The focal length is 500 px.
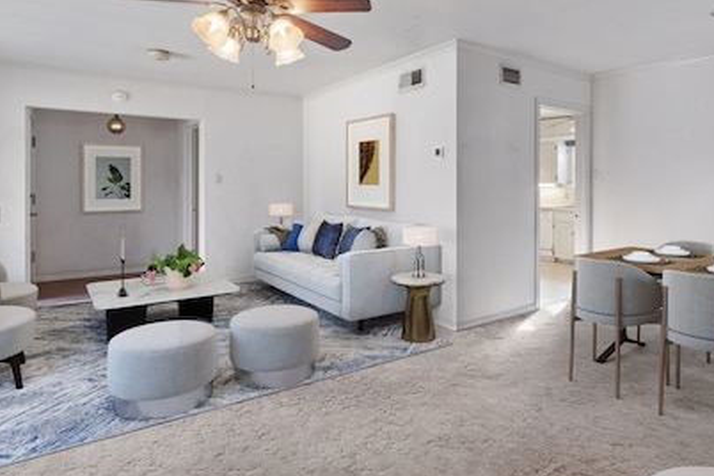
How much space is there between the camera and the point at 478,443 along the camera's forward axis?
8.77ft

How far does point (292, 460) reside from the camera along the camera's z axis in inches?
103

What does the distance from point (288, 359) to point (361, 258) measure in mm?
1293

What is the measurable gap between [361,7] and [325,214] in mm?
4456

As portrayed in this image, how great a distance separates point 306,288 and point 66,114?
4.63 meters

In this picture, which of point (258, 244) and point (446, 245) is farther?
point (258, 244)

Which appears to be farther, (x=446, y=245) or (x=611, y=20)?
(x=446, y=245)

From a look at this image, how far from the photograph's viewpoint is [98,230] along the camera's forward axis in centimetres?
765

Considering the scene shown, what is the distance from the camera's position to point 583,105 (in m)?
5.33

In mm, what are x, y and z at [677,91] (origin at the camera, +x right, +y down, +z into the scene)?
(3291, -1497, 4628)

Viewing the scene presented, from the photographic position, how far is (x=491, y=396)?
321cm

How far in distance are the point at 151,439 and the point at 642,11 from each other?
424 centimetres

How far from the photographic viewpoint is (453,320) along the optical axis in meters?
4.60

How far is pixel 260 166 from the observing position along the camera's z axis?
7.00 metres

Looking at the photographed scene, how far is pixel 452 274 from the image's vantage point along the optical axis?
180 inches

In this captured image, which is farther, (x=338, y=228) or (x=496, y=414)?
(x=338, y=228)

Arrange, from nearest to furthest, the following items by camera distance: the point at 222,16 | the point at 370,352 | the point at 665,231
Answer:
the point at 222,16
the point at 370,352
the point at 665,231

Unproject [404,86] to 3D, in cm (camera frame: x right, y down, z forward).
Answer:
(50, -159, 500)

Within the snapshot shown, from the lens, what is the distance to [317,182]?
7.01 m

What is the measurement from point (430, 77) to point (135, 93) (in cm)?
368

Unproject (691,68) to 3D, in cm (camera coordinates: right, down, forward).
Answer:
(336, -169, 448)

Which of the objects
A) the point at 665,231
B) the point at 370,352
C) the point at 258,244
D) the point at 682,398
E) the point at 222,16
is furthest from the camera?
the point at 258,244

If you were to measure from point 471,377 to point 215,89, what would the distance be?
16.4 ft
